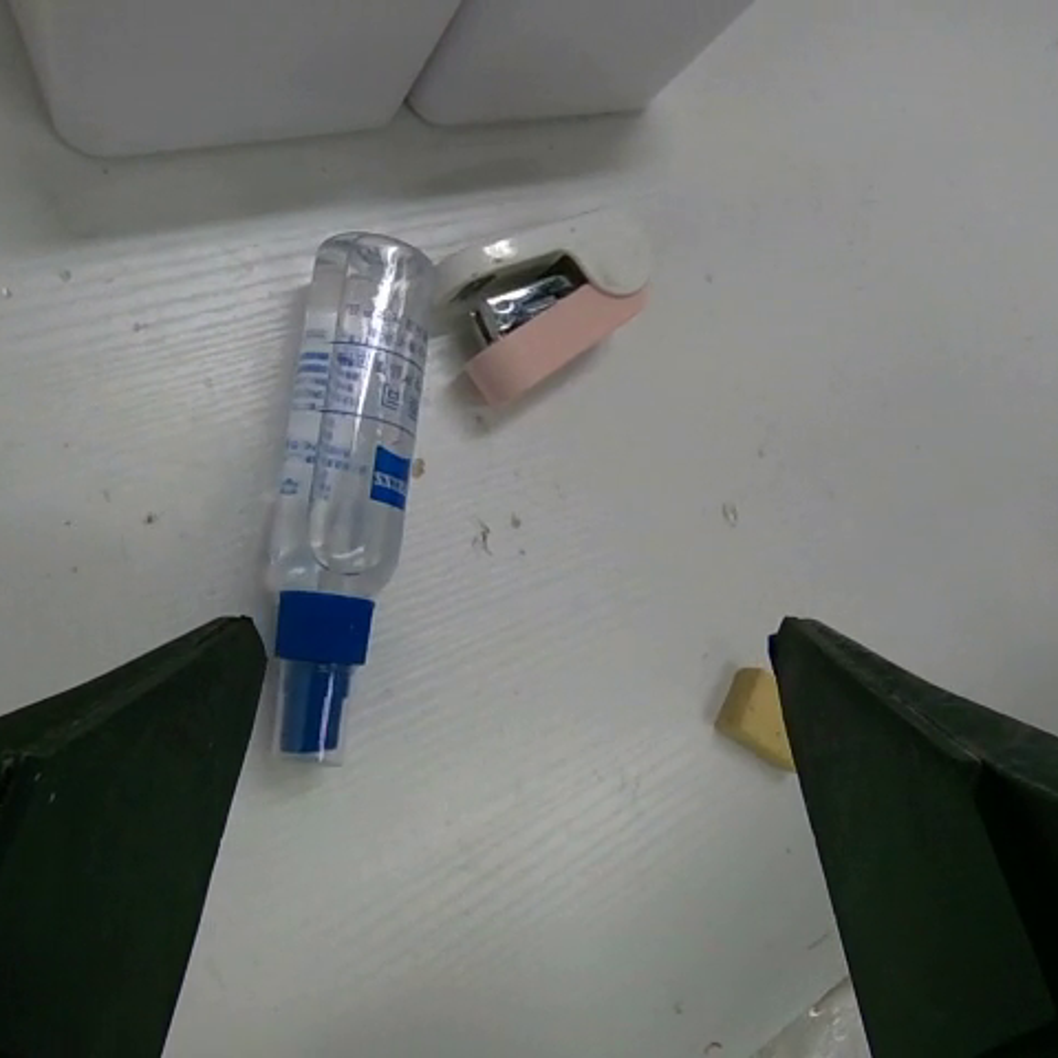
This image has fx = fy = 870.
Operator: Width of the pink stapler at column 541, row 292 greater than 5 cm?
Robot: no
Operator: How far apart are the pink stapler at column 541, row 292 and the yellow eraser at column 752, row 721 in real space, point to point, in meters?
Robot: Just about 0.145 m.
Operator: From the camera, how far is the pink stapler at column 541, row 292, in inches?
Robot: 9.6 in or so.
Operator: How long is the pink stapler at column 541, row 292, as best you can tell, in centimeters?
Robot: Looks like 5.6 cm.
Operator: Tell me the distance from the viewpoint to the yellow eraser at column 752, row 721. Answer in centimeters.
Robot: Estimated at 27.0 cm.
